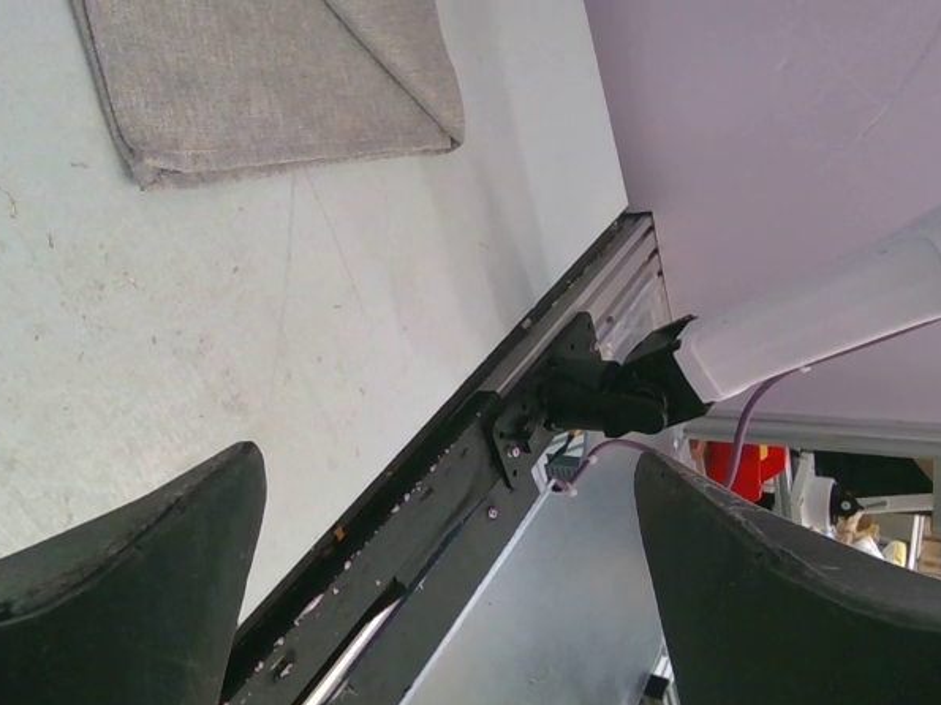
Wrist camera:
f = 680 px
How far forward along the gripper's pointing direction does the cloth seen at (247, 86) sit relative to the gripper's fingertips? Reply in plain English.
The approach-axis offset between the TCP and the cloth seen at (247, 86) is 279 millimeters.

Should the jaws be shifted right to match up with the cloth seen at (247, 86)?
no

